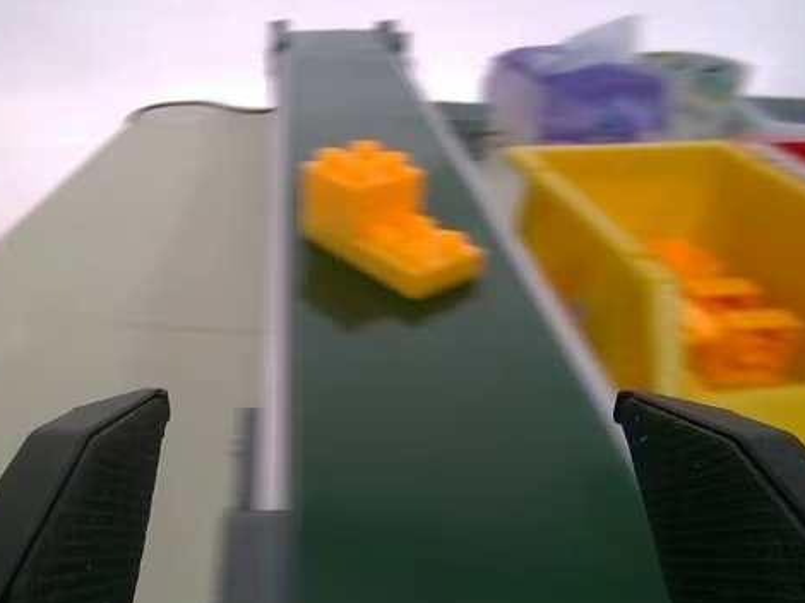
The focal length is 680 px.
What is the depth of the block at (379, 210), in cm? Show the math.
Real size ≈ 7.2 cm
Edges: (304, 166), (481, 270)
Apparent size = √((481 - 304)² + (270 - 166)²) = 205 px
Distance = focal length × real size / apparent size = 680 × 7.2 / 205 = 23.9 cm
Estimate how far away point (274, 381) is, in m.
0.18
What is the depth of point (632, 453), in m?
0.10
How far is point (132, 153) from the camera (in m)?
0.55
